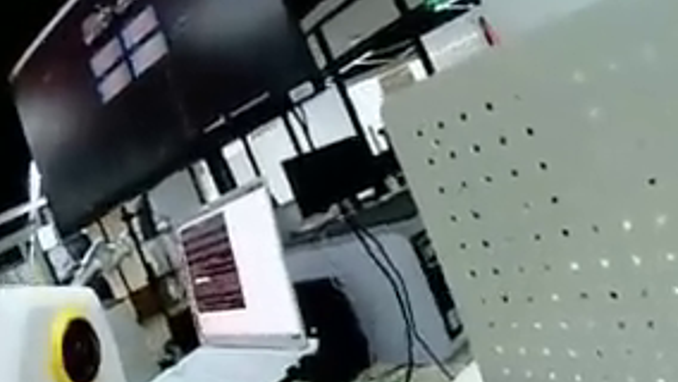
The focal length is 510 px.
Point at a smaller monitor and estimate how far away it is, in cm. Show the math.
Position in the image: (337, 170)
Endpoints: (326, 146), (347, 200)
Size in pixels = √((347 − 326)² + (200 − 146)²) = 58 px
True size ≈ 32.8 cm
Distance = focal length × true size ÷ size in pixels = 510 × 32.8 ÷ 58 = 288.4 cm
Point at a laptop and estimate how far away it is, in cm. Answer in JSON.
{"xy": [237, 278], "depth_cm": 78.4}
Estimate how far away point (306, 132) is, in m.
5.244
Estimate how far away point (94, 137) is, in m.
0.716
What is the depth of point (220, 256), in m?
0.811
